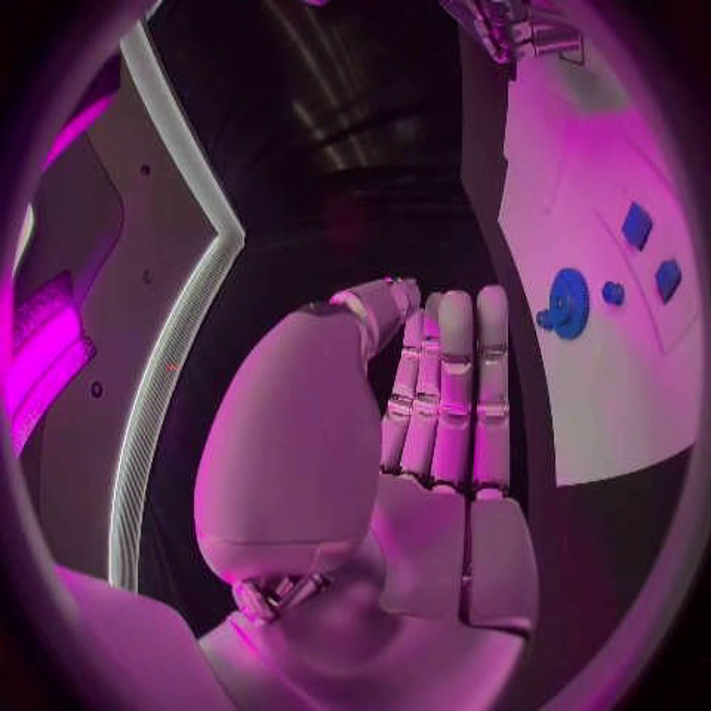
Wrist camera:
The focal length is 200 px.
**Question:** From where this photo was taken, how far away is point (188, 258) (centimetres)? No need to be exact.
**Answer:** Roughly 102 centimetres from the viewpoint.

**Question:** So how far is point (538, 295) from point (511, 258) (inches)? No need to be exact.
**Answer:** approx 5 inches

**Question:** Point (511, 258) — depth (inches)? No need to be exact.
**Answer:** I'd say 12 inches.

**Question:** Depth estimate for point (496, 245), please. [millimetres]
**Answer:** It's about 370 millimetres away.

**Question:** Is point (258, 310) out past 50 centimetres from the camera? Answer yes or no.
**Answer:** Yes.

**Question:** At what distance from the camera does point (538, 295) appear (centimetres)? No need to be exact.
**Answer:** Estimated at 22 centimetres.

